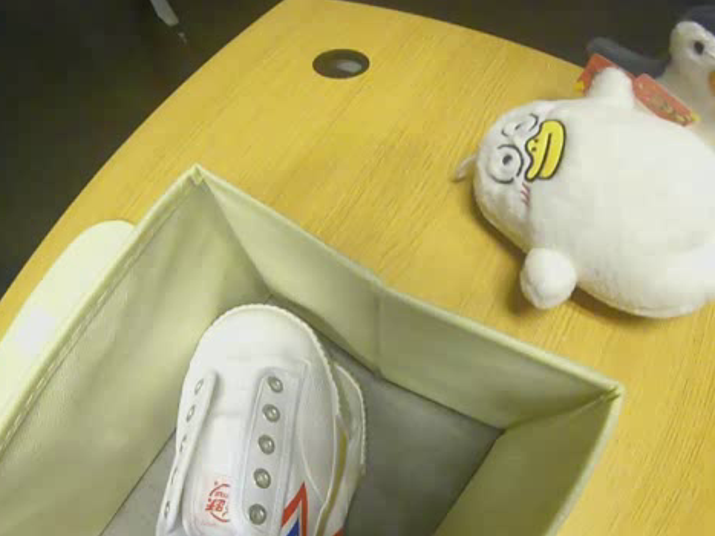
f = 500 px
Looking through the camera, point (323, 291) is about 24.5 cm away.
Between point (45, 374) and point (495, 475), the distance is 22.7 cm.
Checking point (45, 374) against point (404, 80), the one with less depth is point (45, 374).
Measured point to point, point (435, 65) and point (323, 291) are 39.1 cm apart.
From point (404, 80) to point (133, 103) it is 59.3 cm.
